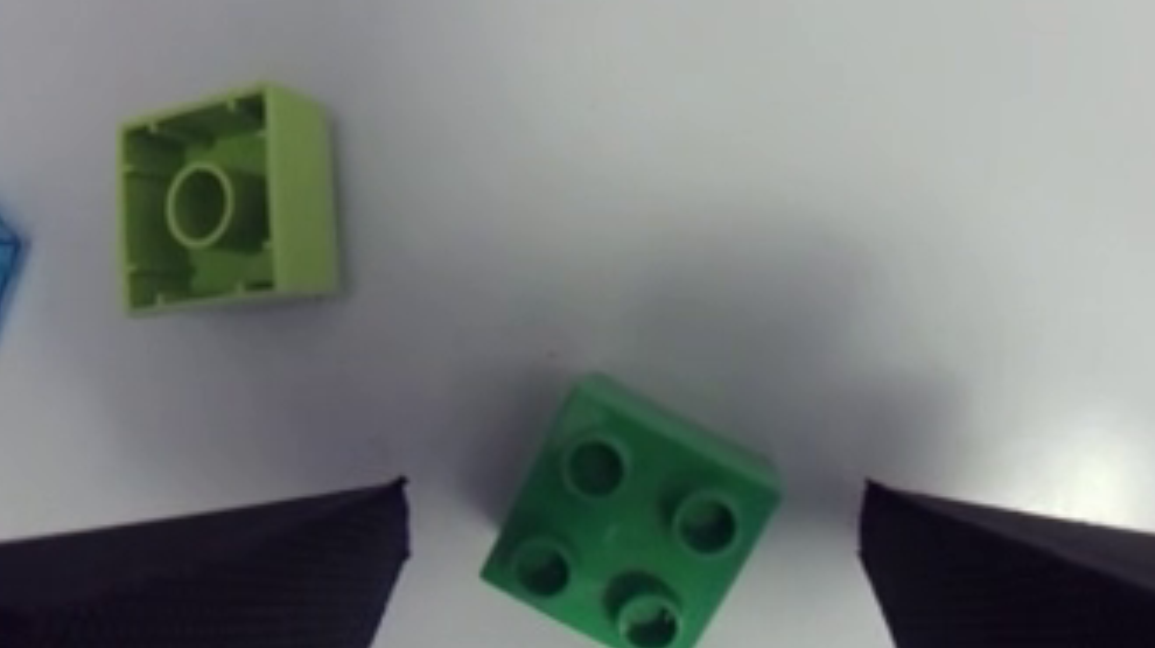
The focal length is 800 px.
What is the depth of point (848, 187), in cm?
12.0
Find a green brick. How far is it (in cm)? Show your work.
Pixel: (649, 499)
Edge pixels: (529, 471), (734, 577)
Apparent span = √((734 − 529)² + (577 − 471)²) = 231 px
Real span ≈ 3.1 cm
Depth = focal length × real span / apparent span = 800 × 3.1 / 231 = 10.7 cm
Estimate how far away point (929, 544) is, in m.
0.084
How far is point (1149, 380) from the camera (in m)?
0.116
